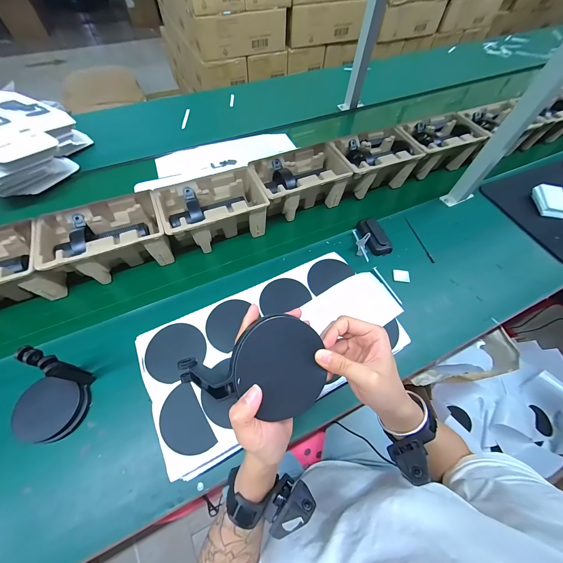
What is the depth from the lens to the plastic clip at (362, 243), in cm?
59.9
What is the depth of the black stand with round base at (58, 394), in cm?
37.7
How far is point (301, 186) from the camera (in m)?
0.599
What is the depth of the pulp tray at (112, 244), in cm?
54.2
